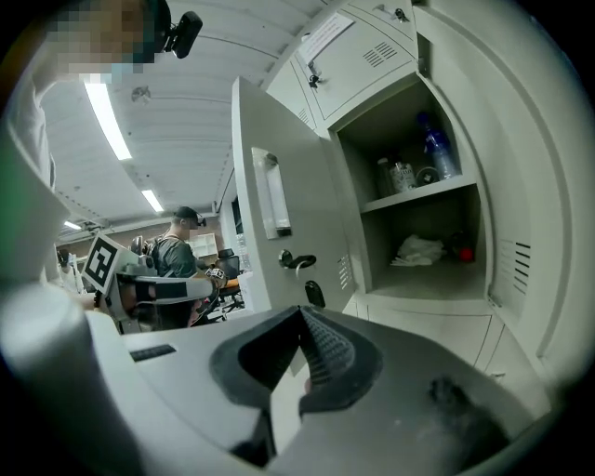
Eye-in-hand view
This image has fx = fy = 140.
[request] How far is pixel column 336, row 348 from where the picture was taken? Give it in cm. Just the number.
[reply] 6.3
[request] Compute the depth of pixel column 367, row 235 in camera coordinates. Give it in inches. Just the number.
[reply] 13.6
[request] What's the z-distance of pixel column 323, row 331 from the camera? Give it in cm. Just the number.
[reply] 7.4
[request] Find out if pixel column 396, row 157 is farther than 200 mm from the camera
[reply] Yes.
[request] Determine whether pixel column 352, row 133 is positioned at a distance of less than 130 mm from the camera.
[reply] No.
